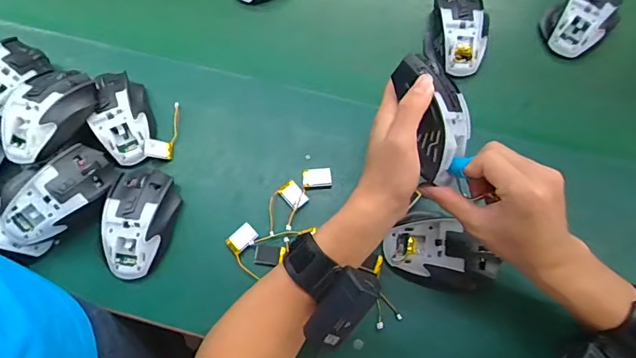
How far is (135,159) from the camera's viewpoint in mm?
507

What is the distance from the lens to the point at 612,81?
0.541 meters

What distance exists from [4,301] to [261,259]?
0.737 feet

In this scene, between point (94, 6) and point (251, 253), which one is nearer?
point (251, 253)

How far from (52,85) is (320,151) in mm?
298

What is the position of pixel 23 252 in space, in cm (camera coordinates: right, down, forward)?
(-31.1, 7.8, 47.4)

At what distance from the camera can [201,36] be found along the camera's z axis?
59.0 cm

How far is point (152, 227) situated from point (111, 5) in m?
0.332

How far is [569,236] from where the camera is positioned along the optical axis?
0.367m

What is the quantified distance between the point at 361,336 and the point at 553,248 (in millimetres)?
204

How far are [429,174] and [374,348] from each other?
0.198 m

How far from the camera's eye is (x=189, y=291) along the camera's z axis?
0.474 meters

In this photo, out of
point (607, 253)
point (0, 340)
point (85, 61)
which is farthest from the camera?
point (85, 61)

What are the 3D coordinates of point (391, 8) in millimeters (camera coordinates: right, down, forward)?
(96, -225, 589)

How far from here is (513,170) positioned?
34.7 centimetres

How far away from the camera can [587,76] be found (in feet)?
1.875

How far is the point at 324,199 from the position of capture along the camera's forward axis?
507 mm

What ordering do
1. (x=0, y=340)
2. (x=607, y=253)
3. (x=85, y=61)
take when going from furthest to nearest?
(x=85, y=61) > (x=607, y=253) > (x=0, y=340)

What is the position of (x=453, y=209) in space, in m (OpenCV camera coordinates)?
(0.116, 0.027, 0.385)

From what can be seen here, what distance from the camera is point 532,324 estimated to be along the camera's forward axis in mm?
468

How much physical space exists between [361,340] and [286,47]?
368 mm

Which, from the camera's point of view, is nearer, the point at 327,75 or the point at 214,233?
the point at 214,233
